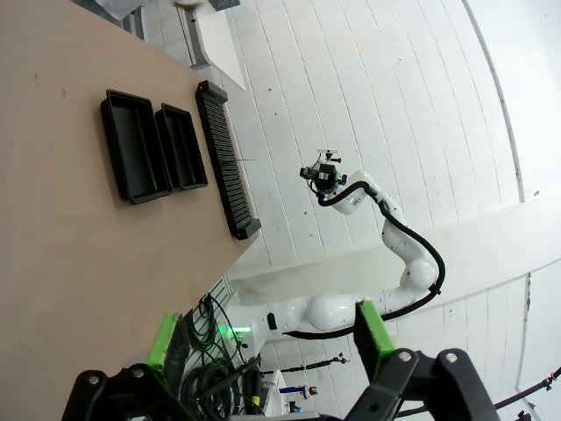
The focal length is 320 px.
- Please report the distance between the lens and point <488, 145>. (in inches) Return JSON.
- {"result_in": 71.1}
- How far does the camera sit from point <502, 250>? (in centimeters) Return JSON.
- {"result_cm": 178.8}
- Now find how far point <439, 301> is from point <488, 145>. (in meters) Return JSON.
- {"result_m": 1.126}
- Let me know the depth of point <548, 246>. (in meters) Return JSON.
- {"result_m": 1.708}
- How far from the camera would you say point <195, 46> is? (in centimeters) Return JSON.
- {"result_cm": 114.1}
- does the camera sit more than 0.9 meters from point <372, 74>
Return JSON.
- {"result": true}
